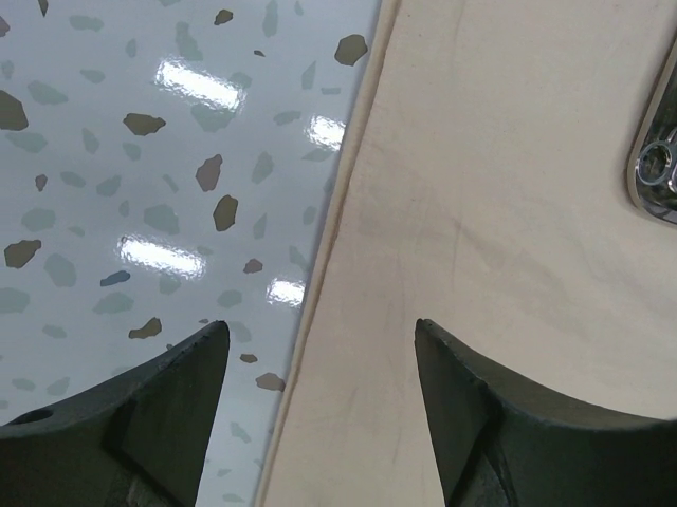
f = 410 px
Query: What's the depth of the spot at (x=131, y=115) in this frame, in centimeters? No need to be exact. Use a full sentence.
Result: The estimated depth of the spot at (x=131, y=115) from the camera is 21 cm.
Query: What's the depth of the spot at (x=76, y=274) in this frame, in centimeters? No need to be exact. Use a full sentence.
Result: The estimated depth of the spot at (x=76, y=274) from the camera is 22 cm.
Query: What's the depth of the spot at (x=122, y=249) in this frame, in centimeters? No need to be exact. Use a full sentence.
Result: The estimated depth of the spot at (x=122, y=249) from the camera is 22 cm.
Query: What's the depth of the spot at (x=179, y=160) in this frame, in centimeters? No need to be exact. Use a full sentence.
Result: The estimated depth of the spot at (x=179, y=160) from the camera is 22 cm.
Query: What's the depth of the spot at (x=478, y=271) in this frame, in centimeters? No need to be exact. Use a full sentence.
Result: The estimated depth of the spot at (x=478, y=271) from the camera is 27 cm.
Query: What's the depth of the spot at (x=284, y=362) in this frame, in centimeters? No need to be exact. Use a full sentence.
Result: The estimated depth of the spot at (x=284, y=362) from the camera is 26 cm.
